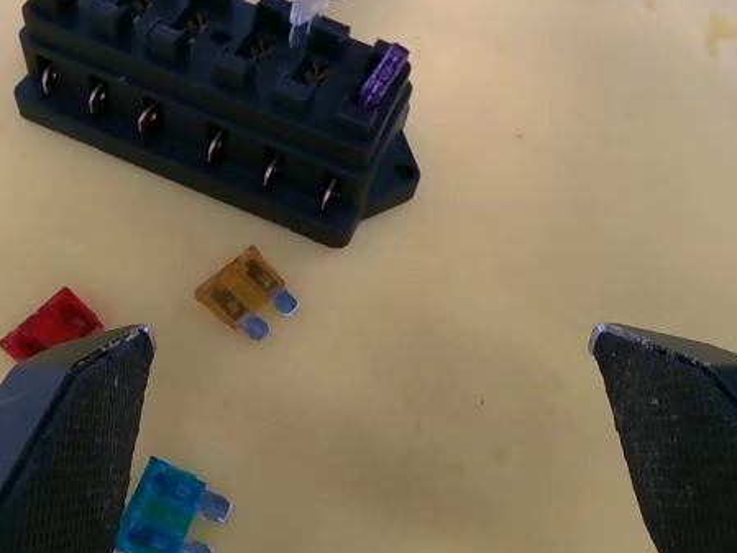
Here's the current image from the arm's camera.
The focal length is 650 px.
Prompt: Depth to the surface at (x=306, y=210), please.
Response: In this image, the depth of the surface at (x=306, y=210) is roughly 16.9 cm.

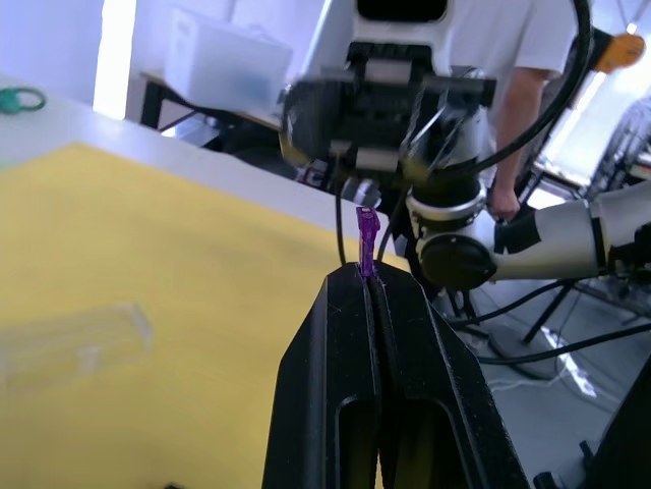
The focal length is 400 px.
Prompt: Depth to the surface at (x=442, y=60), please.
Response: In this image, the depth of the surface at (x=442, y=60) is roughly 19.0 cm.

